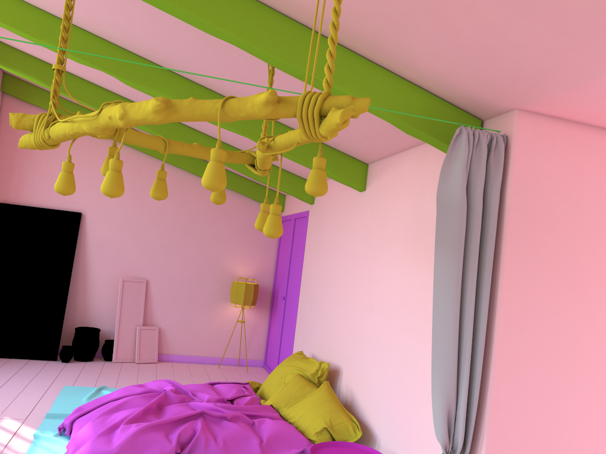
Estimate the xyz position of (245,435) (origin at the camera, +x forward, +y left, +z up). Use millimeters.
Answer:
(4354, 474, -1680)

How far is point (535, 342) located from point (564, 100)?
4.78 feet

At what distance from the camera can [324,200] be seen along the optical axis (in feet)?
22.3

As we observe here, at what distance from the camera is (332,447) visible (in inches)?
162

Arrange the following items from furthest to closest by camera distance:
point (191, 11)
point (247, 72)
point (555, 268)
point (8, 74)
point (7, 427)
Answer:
point (8, 74) → point (7, 427) → point (247, 72) → point (555, 268) → point (191, 11)

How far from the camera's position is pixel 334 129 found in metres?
2.05

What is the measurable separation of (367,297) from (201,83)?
8.49ft

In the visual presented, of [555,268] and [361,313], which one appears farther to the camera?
[361,313]

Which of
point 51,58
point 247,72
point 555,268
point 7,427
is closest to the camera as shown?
point 555,268

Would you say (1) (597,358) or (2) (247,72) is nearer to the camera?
(1) (597,358)

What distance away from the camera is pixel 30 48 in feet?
19.7

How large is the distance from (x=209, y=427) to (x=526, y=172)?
10.4 feet

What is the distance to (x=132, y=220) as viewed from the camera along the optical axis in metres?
8.35

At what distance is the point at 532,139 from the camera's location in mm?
3267

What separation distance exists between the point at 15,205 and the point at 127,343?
8.74 feet

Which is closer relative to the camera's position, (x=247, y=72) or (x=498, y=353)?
(x=498, y=353)

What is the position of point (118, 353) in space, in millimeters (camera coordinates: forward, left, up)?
(7982, 2804, -1830)

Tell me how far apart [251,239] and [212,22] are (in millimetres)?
5958

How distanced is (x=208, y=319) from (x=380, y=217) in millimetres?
4575

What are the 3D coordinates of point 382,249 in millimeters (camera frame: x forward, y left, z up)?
(4880, -740, -150)

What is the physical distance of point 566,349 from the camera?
330cm

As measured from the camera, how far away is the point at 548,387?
3259 millimetres

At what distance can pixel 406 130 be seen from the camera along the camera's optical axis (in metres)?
3.51
